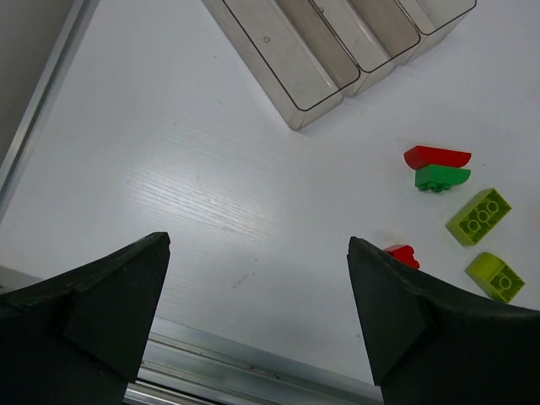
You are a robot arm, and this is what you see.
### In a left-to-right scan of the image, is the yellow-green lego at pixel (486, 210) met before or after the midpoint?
after

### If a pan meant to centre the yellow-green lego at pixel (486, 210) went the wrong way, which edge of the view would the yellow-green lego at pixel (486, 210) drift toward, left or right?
right

